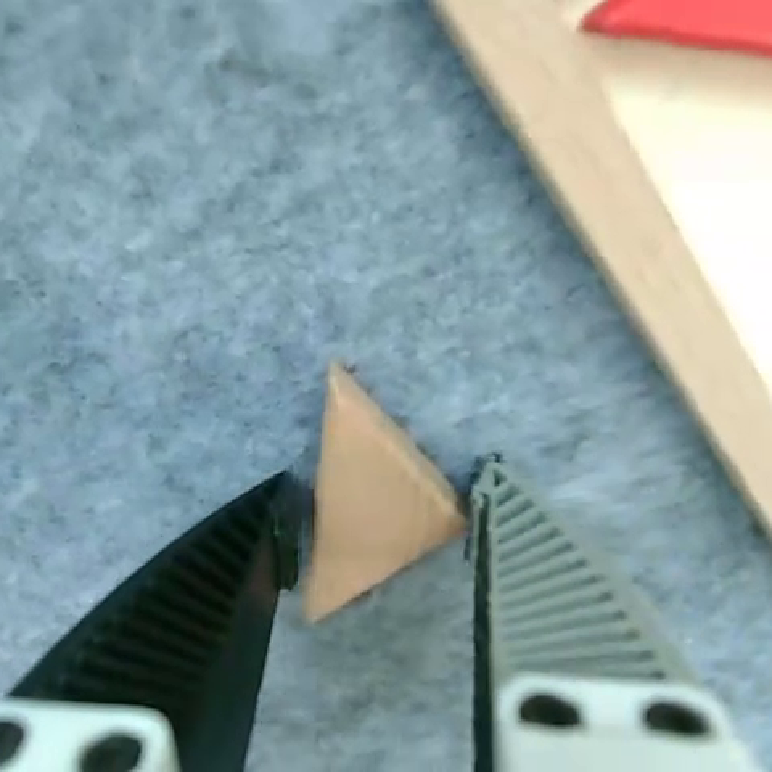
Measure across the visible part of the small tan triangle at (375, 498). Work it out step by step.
Real size ≈ 2.3 cm
Edges: (314, 491), (461, 508)
Apparent size = √((461 − 314)² + (508 − 491)²) = 148 px
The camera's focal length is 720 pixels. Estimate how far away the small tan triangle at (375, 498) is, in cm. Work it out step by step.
Distance from the camera = focal length × real size ÷ apparent size = 720 × 2.3 ÷ 148 = 11.2 cm
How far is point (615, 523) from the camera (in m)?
0.13
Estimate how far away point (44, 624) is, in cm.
13.3
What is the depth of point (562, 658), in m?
0.08
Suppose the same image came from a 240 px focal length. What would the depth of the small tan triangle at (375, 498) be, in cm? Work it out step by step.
Distance from the camera = focal length × real size ÷ apparent size = 240 × 2.3 ÷ 148 = 3.7 cm
